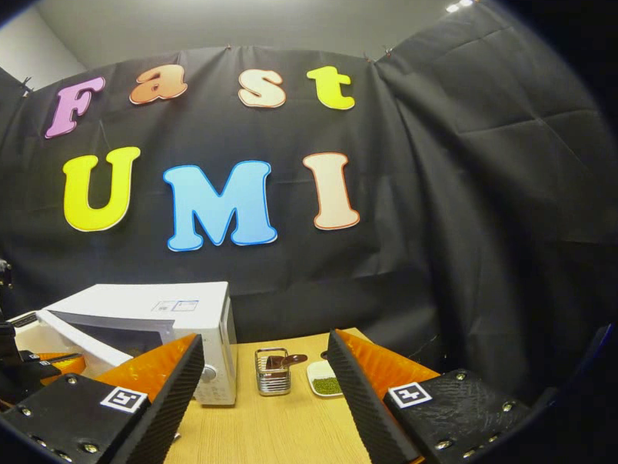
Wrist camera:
Query: I'd like the distance from the camera to the spot at pixel (344, 226). Give it in millimetres. Just the number.
Result: 825
Query: Check: the spot at pixel (241, 394) nearer than 200 mm to camera?
Result: no
Query: closer to camera: the spot at pixel (140, 195) or the spot at pixel (321, 65)?
Result: spot at pixel (140, 195)
